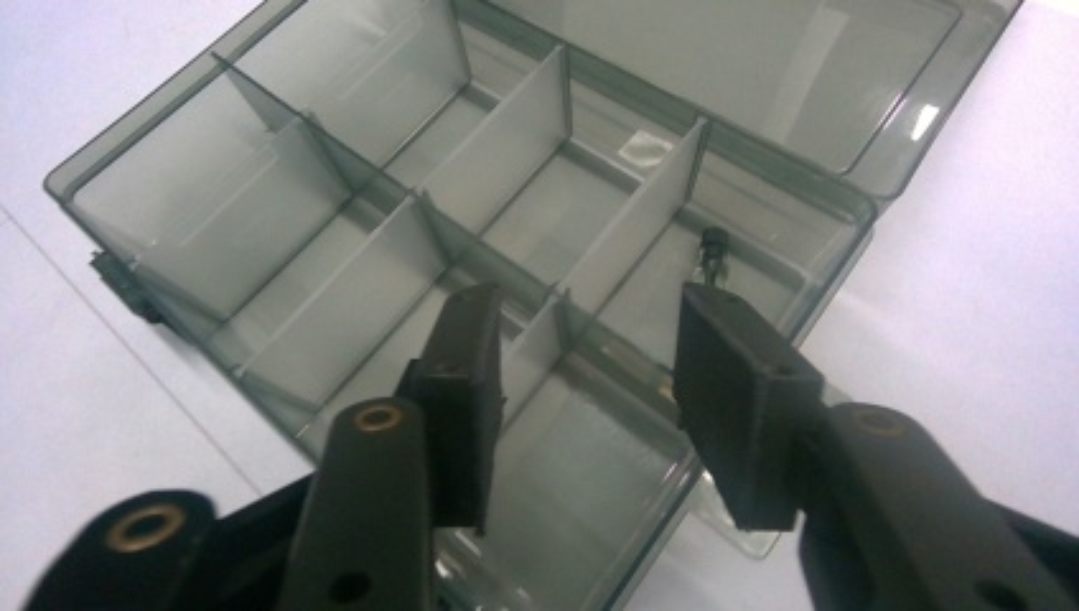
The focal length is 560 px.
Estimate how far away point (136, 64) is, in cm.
23.8
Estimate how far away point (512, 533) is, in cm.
15.0
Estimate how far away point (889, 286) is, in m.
0.167
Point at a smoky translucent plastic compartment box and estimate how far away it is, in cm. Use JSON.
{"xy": [395, 151], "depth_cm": 20.3}
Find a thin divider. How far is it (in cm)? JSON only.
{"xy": [522, 133], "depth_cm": 17.0}
